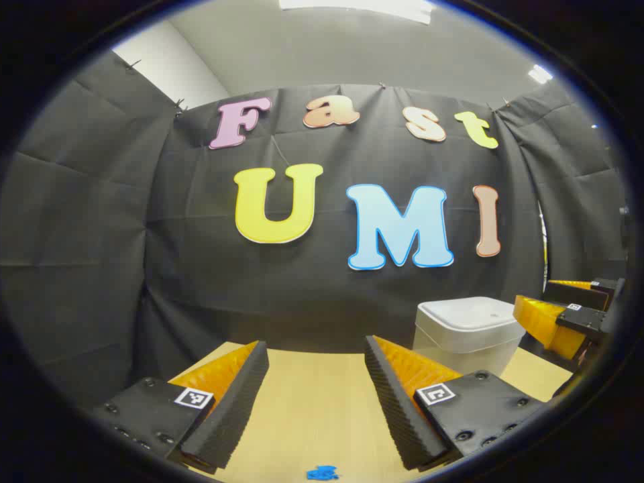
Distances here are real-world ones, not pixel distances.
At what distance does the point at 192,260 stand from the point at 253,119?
818mm

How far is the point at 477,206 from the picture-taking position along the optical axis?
76.3 centimetres

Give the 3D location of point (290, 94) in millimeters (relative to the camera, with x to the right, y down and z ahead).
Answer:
(-150, -889, 880)

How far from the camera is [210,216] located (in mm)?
786

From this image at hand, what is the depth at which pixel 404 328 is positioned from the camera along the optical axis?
718mm

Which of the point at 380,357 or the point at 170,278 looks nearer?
the point at 380,357

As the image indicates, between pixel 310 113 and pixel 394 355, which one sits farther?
pixel 310 113

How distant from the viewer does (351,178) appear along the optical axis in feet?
2.602

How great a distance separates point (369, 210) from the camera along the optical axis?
762 mm

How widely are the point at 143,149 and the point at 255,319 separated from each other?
1.128m

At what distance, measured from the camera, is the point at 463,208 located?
76.1cm

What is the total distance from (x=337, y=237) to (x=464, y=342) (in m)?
0.577

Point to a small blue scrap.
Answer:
(323, 474)

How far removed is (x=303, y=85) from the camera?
886 mm

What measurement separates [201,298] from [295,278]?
41.1cm

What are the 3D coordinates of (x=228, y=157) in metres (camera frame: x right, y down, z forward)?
(-0.411, -0.432, 0.828)

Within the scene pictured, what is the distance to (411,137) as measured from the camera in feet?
2.667
